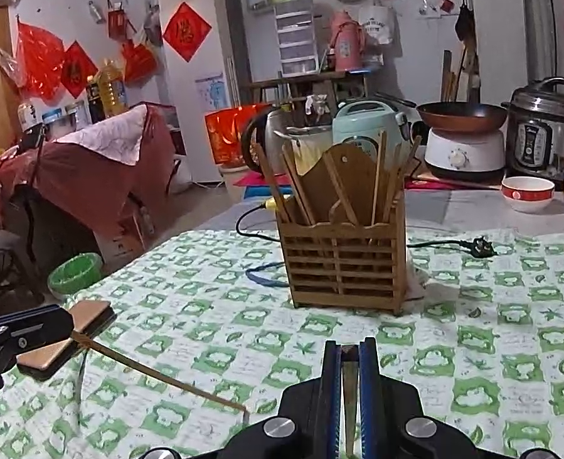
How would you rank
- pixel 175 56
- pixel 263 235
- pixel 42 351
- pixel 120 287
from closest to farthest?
pixel 42 351, pixel 120 287, pixel 263 235, pixel 175 56

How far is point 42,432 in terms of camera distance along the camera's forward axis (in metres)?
0.314

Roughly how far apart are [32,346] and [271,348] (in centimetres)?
29.4

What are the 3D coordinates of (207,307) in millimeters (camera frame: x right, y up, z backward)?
(-108, -108, -537)

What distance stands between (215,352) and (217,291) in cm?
15.1

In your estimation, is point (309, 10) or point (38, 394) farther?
point (309, 10)

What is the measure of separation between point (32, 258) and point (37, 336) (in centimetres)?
233.1

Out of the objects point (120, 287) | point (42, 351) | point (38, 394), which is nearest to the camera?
point (38, 394)

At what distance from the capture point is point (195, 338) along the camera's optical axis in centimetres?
46.8

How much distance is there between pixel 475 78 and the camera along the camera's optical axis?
80.19 inches

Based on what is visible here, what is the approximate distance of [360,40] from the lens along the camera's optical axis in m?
2.072

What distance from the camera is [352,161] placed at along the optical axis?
1.518ft

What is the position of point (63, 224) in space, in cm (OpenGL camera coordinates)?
(-140.3, 5.2, -218.5)

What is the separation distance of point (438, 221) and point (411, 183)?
310 mm

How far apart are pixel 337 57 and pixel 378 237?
78.83 inches

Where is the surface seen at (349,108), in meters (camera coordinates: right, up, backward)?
(0.189, 0.357, -1.086)

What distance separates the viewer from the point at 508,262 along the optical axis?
0.503 meters

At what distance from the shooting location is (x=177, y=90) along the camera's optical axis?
2724mm

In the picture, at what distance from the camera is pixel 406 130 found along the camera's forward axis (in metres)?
1.009

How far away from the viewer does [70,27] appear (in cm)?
232.2

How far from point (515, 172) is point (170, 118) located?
2782mm

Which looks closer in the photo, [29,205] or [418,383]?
[418,383]
